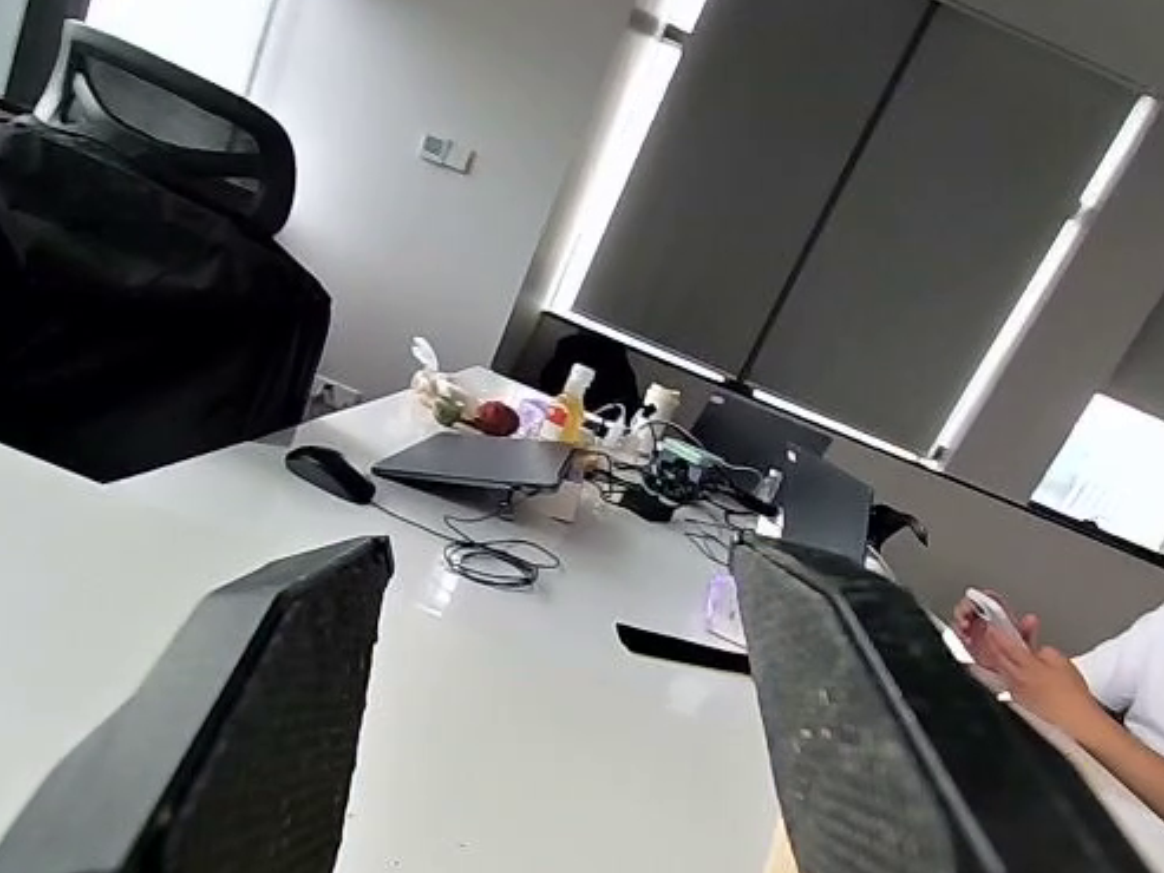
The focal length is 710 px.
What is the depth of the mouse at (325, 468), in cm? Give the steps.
Physical span ~ 10.5 cm
Edges: (291, 451), (373, 492)
Span in pixels = sqrt((373 - 291)**2 + (492 - 451)**2) = 92 px
Depth = focal length * physical span / span in pixels = 710 * 10.5 / 92 = 81.0 cm
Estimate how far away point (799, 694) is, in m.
0.078
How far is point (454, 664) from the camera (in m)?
0.554
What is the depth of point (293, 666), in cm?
7.1
